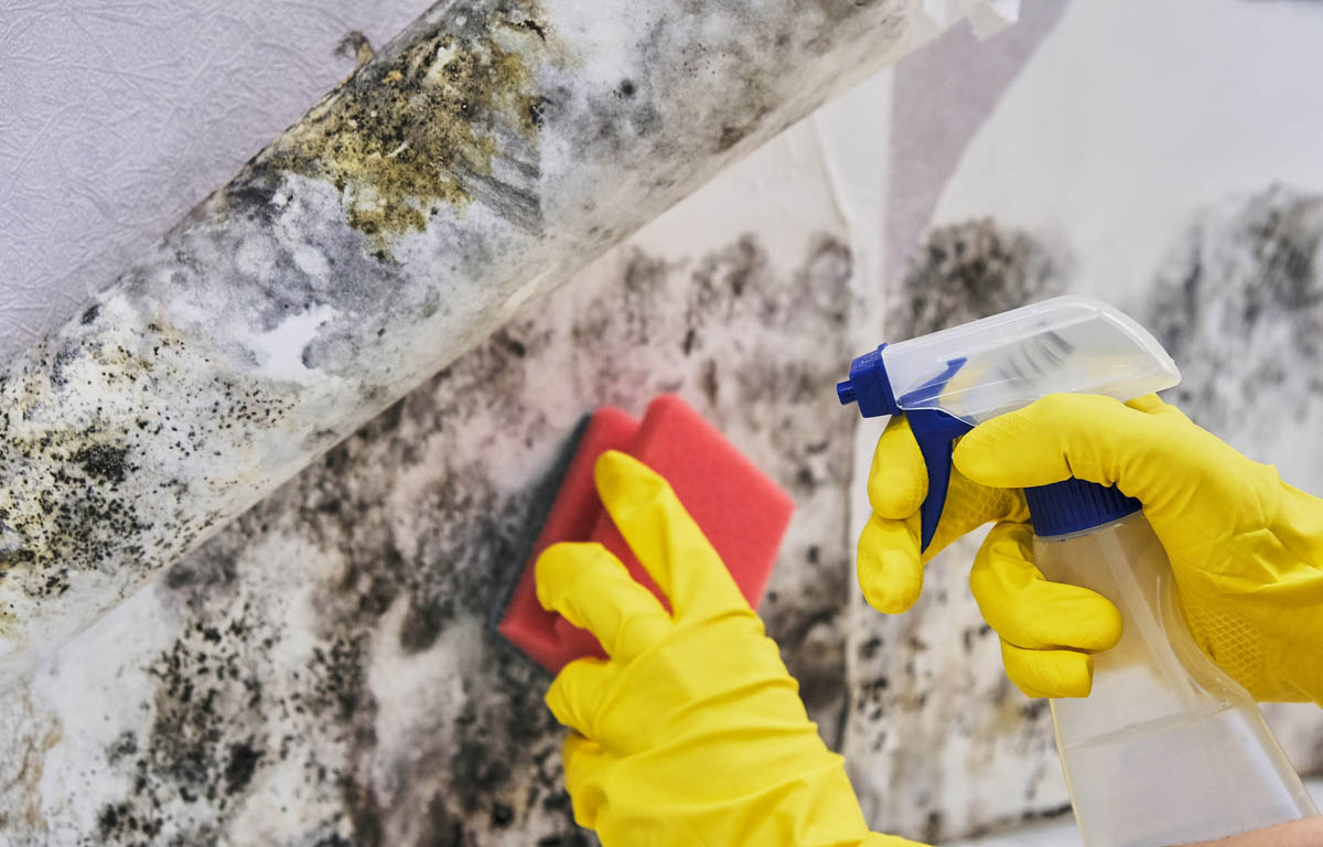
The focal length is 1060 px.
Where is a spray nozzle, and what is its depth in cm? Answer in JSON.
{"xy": [1003, 376], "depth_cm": 35.0}
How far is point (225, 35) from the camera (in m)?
0.440
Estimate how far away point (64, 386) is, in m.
0.370
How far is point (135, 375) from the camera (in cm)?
36.9
